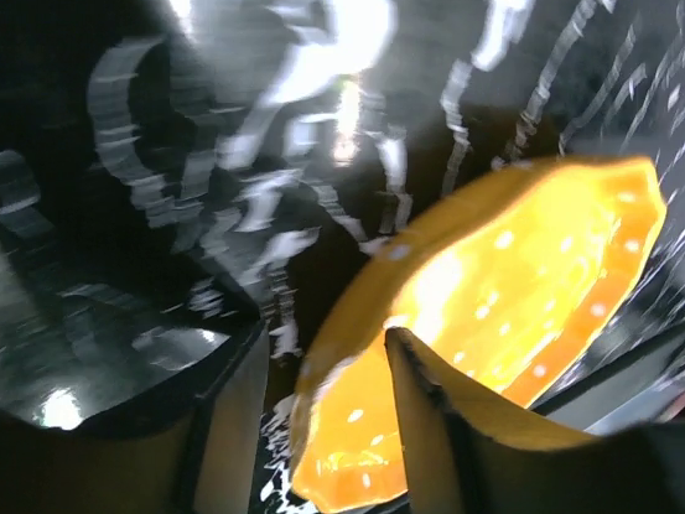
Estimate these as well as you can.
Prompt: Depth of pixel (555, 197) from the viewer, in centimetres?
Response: 17.6

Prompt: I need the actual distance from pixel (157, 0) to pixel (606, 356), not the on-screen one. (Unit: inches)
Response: 17.7

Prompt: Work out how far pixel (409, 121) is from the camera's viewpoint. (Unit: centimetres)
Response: 13.2

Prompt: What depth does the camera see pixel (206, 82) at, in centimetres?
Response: 9.6

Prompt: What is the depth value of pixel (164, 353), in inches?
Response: 5.3

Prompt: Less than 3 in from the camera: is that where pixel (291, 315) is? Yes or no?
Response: no

